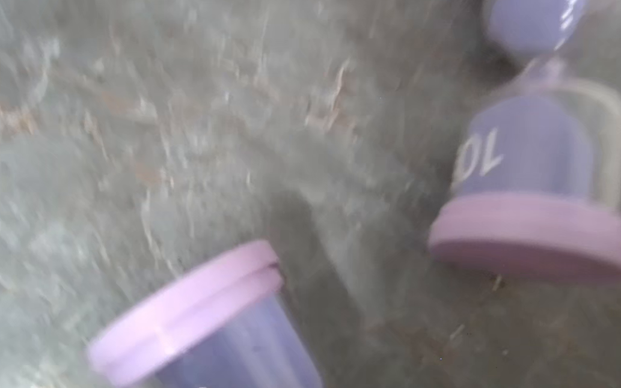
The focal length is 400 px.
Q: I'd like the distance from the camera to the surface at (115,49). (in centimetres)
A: 12.4 cm
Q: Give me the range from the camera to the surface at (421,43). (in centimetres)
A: 13.2 cm
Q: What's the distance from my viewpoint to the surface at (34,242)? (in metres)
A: 0.109 m
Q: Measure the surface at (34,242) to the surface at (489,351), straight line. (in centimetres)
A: 12.9 cm
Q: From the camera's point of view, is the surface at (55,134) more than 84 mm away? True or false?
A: true
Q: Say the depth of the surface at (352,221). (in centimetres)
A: 11.7 cm
